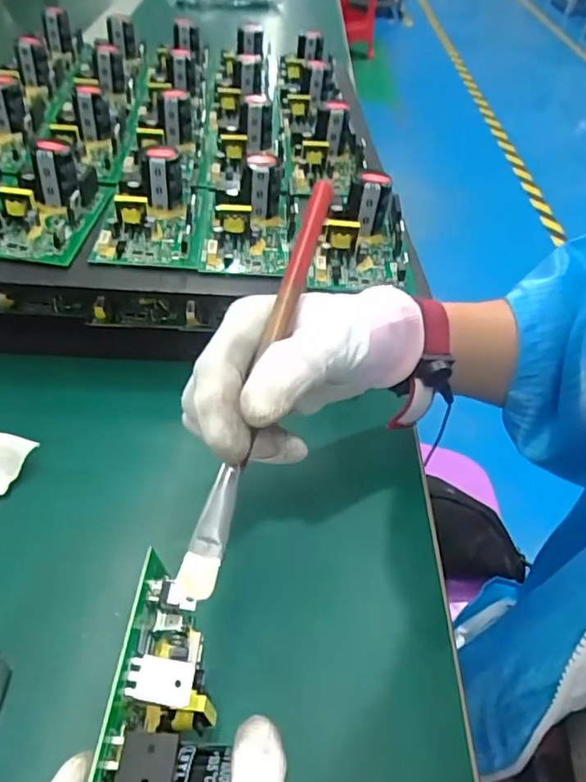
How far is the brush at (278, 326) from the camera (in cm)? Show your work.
Opposite edges: (330, 181), (188, 603)
Real size across the line of sight ≈ 19.3 cm
Apparent size = √((330 - 188)² + (603 - 181)²) = 445 px
Focal length ≈ 570 px
Distance = focal length · real size / apparent size = 570 · 19.3 / 445 = 24.7 cm
